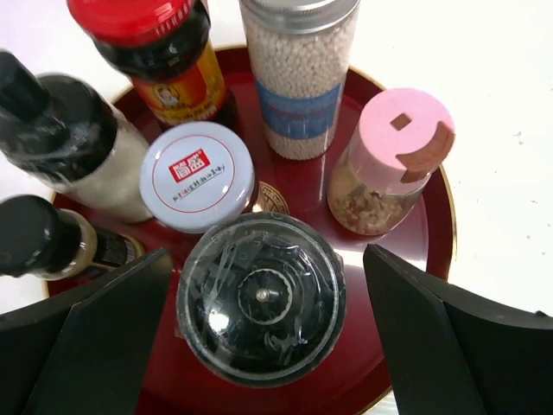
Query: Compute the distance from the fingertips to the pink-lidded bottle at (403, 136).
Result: Around 0.088 metres
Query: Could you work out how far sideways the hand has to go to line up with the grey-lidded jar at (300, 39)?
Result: Right 0.016 metres
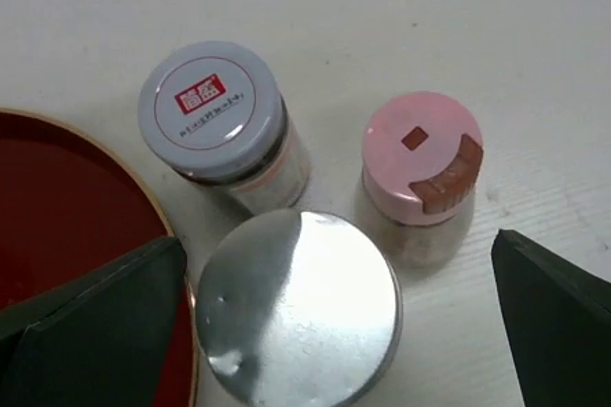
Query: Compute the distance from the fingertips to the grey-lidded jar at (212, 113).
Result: Around 0.109 metres
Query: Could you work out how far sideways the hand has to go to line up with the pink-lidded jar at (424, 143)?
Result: Right 0.032 metres
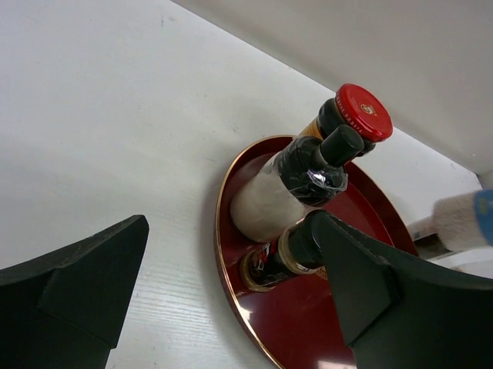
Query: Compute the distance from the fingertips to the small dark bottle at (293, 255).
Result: Around 0.090 metres
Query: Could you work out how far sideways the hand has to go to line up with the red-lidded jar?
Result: Right 0.108 metres
